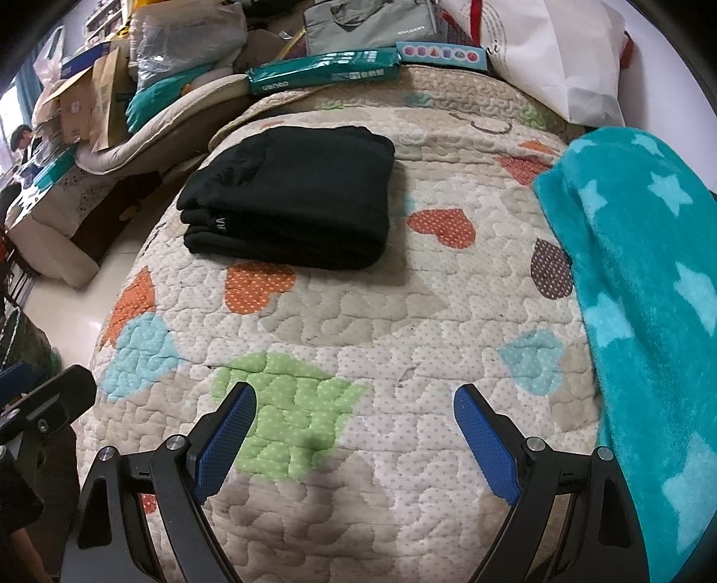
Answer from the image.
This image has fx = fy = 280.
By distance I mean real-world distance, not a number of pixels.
As the crow flies, the spot at pixel (x=142, y=265) to the spot at pixel (x=310, y=468) is 11 in.
Looking through the camera, the spot at pixel (x=315, y=524) is about 4 in away.
From the lens, the spot at pixel (x=166, y=132) is about 16 in away.
The distance from the camera to the spot at pixel (x=500, y=399) is 6 in.
The camera's distance to the spot at pixel (x=138, y=175) is greater than its distance to the spot at pixel (x=142, y=265) by 23 in.
Seen from the camera, the spot at pixel (x=585, y=376) lies at a depth of 6 in.
The depth of the spot at pixel (x=310, y=468) is 5 in.
